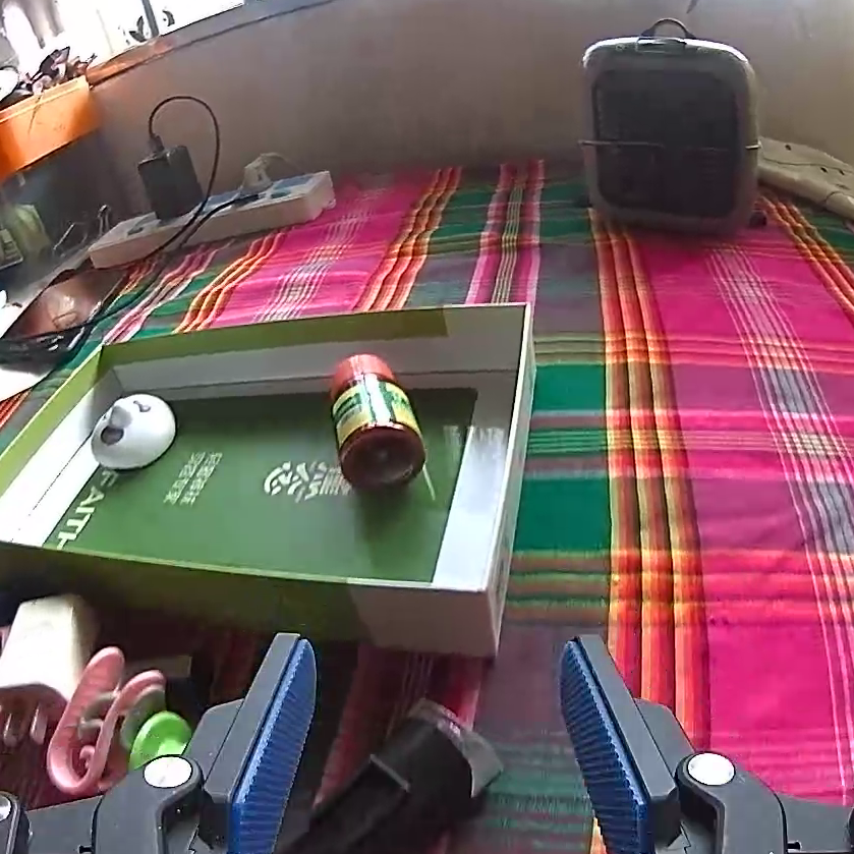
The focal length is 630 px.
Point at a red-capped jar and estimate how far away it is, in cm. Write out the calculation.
Position in the image: (376, 421)
Endpoints: (334, 428), (415, 413)
Apparent size = √((415 - 334)² + (428 - 413)²) = 82 px
Real size ≈ 3.0 cm
Distance from the camera = focal length · real size / apparent size = 630 · 3.0 / 82 = 23.0 cm
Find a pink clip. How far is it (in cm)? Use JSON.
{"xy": [101, 717], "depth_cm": 16.6}
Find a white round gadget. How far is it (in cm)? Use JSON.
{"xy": [133, 432], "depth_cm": 27.4}
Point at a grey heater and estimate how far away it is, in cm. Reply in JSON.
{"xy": [671, 131], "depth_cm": 32.4}
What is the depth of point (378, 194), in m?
0.519
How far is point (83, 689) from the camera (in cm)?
16.6
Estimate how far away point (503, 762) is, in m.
0.158
